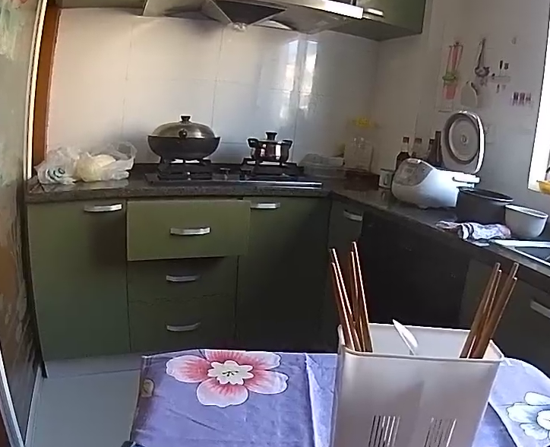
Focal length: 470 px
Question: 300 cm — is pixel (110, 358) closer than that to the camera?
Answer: yes

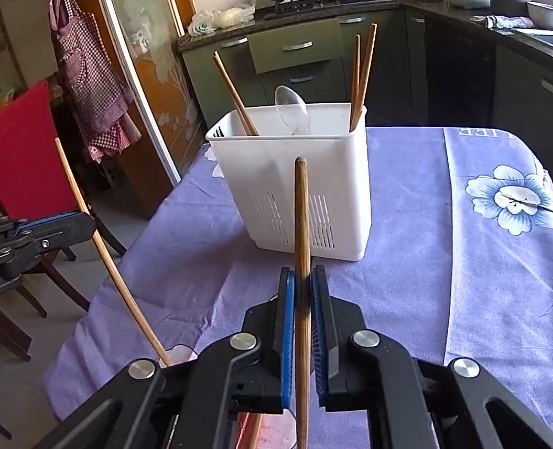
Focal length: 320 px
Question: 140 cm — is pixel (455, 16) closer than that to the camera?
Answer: yes

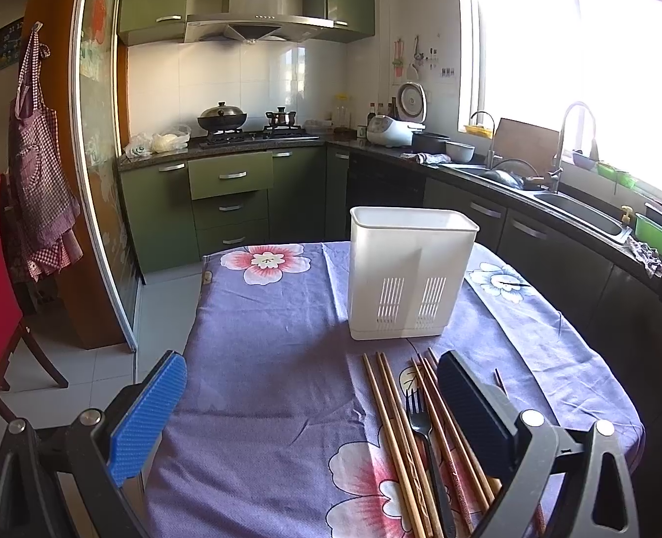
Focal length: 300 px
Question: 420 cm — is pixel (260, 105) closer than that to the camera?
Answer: yes

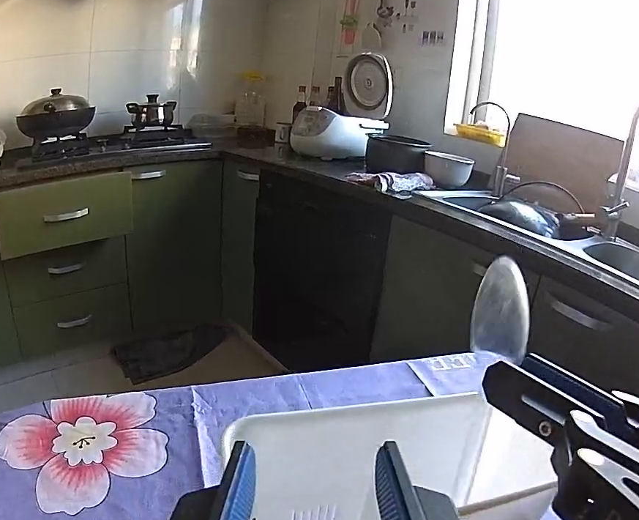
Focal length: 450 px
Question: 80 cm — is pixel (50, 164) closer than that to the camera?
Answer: no

